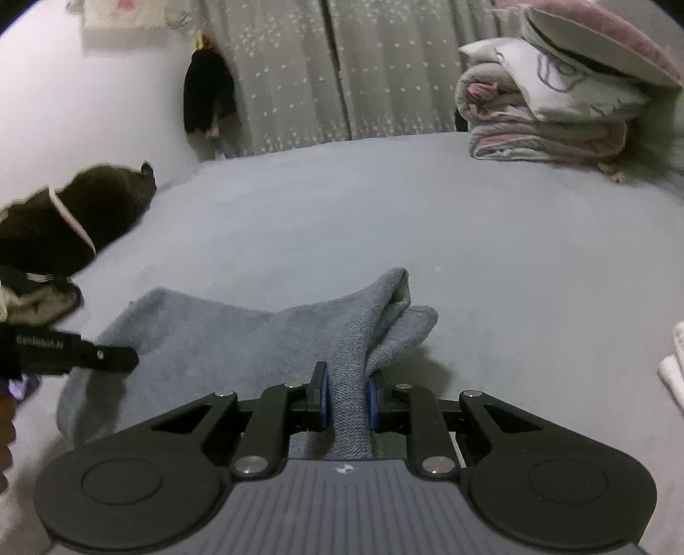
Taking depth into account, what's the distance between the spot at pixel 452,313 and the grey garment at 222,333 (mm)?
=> 185 mm.
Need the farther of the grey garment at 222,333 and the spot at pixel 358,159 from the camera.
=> The spot at pixel 358,159.
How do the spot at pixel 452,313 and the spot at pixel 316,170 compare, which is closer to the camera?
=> The spot at pixel 452,313.
